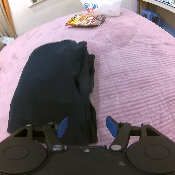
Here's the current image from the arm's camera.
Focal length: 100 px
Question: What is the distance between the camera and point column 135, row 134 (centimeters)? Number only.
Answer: 7.6

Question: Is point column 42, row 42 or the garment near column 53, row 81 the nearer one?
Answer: garment near column 53, row 81

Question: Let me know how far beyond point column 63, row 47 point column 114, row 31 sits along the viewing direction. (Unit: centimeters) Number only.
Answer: 18.0

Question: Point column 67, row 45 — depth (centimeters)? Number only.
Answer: 28.9

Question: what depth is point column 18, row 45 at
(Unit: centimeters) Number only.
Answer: 77.6

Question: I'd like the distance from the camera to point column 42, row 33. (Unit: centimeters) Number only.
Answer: 73.1

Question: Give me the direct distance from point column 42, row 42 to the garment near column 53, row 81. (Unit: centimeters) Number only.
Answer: 53.2

